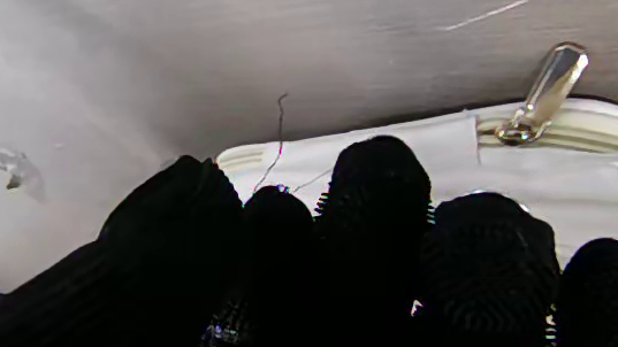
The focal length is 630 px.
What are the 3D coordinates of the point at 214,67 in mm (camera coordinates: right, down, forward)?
(-45, -51, 299)

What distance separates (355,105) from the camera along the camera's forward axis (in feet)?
0.91

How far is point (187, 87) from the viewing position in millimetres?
323

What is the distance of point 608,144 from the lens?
0.721 feet

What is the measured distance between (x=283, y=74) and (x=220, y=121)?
6.6cm

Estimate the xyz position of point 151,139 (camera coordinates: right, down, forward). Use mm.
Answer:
(-97, -21, 383)

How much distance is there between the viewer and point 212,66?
30.0 centimetres

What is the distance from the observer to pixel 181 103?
0.34 meters

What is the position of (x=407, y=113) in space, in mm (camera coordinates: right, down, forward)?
(41, -25, 269)

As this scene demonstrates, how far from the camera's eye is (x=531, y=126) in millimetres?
230

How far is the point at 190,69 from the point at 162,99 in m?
0.04

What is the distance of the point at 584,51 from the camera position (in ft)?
0.69

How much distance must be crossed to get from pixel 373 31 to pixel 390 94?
32mm

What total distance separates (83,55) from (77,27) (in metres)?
0.02

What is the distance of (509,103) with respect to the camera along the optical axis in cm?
23.8

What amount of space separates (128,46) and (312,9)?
0.382 ft

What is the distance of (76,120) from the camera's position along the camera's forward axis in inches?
15.99

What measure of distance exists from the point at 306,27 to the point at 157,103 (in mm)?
128
